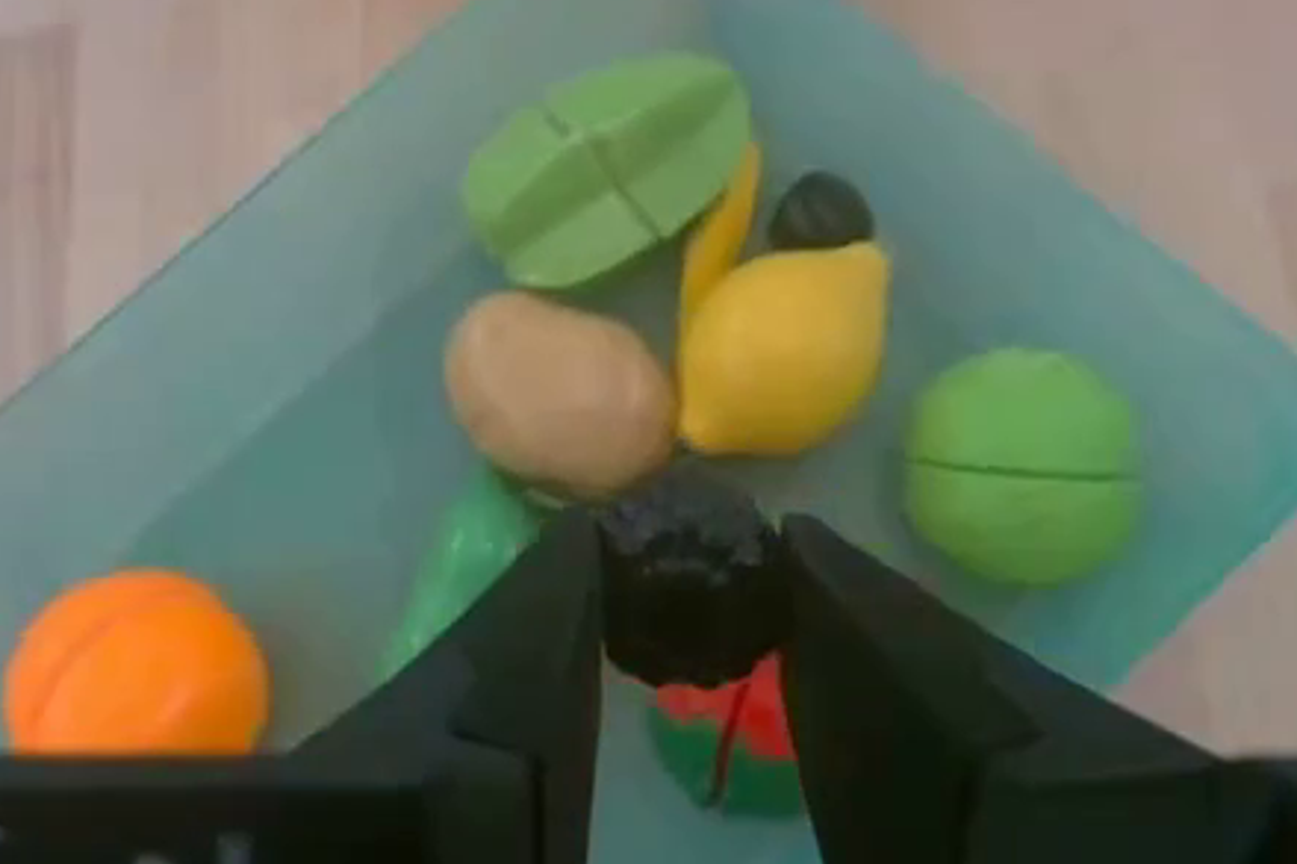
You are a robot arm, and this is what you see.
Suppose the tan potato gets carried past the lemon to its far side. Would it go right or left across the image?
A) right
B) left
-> A
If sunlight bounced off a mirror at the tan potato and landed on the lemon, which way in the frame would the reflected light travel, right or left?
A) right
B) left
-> A
